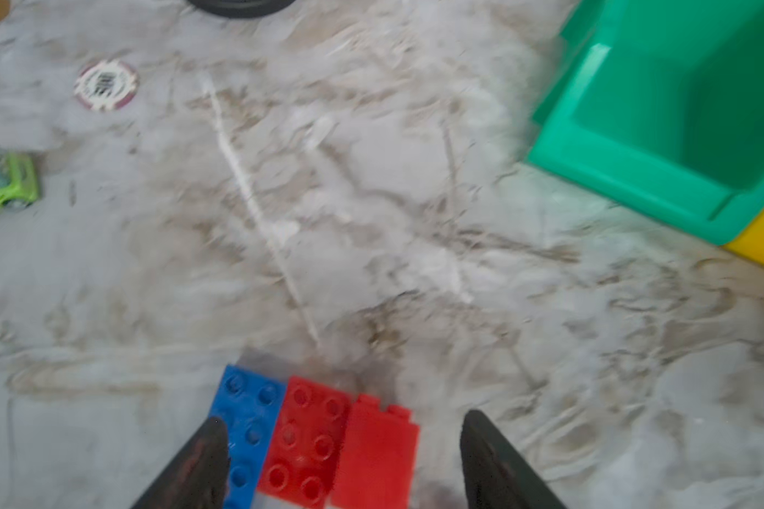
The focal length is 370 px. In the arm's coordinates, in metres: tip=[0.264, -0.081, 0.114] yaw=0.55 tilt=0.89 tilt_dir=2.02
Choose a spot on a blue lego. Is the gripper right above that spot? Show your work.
Blue lego: at (248, 398)
Spot straight below the gripper: (322, 416)
Offset right in the picture ≈ -0.035 m
Offset up in the picture ≈ 0.008 m
Picture right, in the arm's axes = (cos(yaw), sin(yaw)) = (cos(0.55), sin(0.55)) = (0.853, 0.523)
Picture up, in the arm's axes = (-sin(yaw), cos(yaw)) = (-0.523, 0.853)
Move = offset right · picture right + offset up · picture up = -0.035 · (0.853, 0.523) + 0.008 · (-0.523, 0.853) = (-0.034, -0.011) m
Target = tip + move = (0.264, -0.081) + (-0.034, -0.011) = (0.230, -0.092) m
Length of the move = √((-0.034)² + (-0.011)²) = 0.036 m
Lined up (within 0.02 m)? 0.036 ≥ 0.02, so no
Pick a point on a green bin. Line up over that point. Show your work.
Green bin: at (681, 115)
Spot straight below the gripper: (322, 416)
Offset right in the picture ≈ 0.268 m
Offset up in the picture ≈ 0.188 m
Picture right, in the arm's axes = (cos(yaw), sin(yaw)) = (cos(0.55), sin(0.55)) = (0.853, 0.523)
Picture up, in the arm's axes = (-sin(yaw), cos(yaw)) = (-0.523, 0.853)
Move = offset right · picture right + offset up · picture up = 0.268 · (0.853, 0.523) + 0.188 · (-0.523, 0.853) = (0.130, 0.301) m
Target = tip + move = (0.264, -0.081) + (0.130, 0.301) = (0.394, 0.220) m
Length of the move = √(0.130² + 0.301²) = 0.328 m
Lined up to begin with (within 0.02 m)? 0.328 ≥ 0.02, so no
